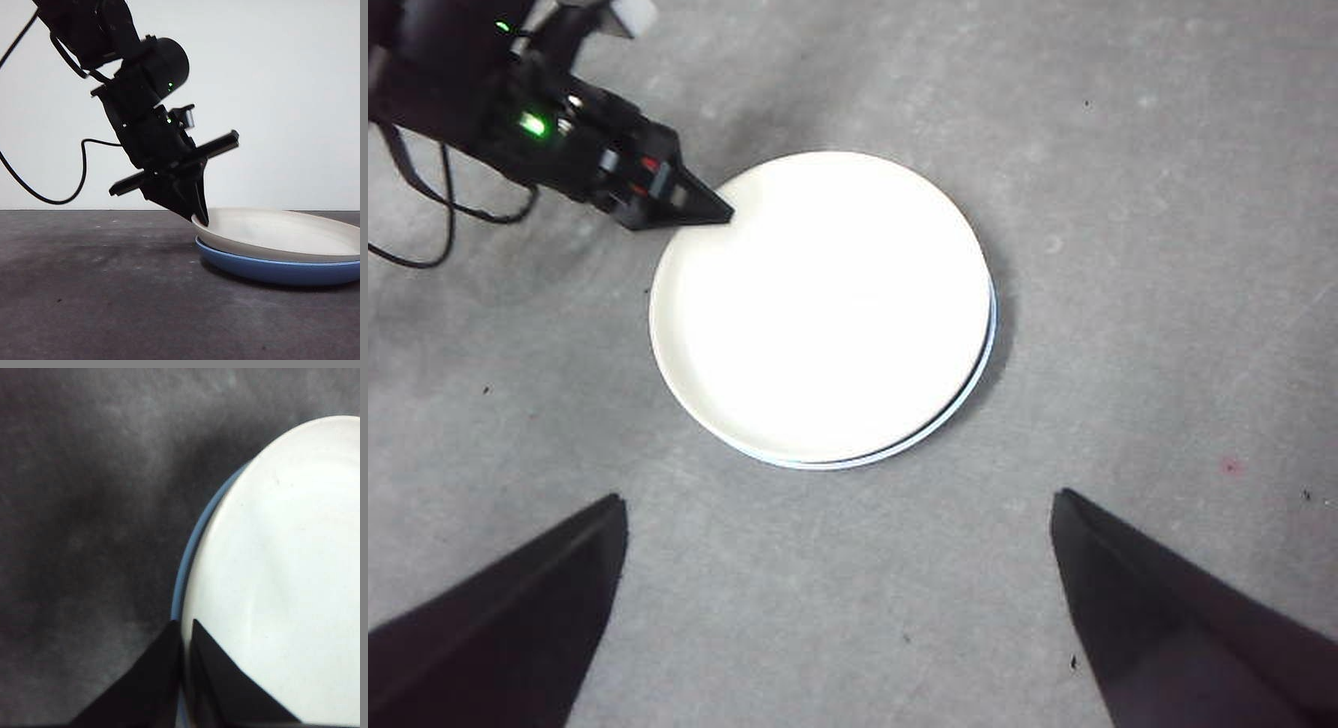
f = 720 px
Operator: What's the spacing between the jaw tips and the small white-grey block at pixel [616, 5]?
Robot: about 34.1 cm
